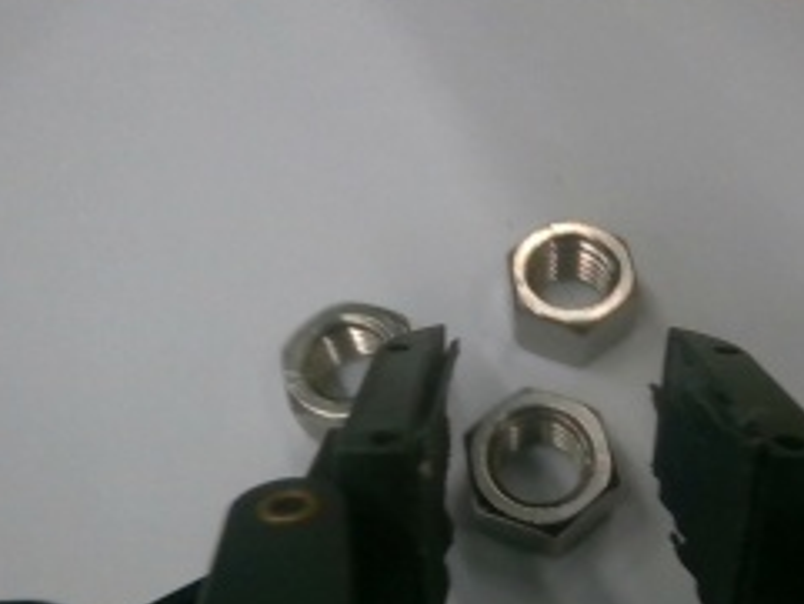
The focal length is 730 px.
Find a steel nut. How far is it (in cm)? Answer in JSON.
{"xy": [535, 422], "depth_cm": 11.2}
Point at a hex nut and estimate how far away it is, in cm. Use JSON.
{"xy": [568, 255], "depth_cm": 12.7}
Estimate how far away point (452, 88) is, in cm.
16.1
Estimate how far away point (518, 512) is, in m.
0.102
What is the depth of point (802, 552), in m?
0.071
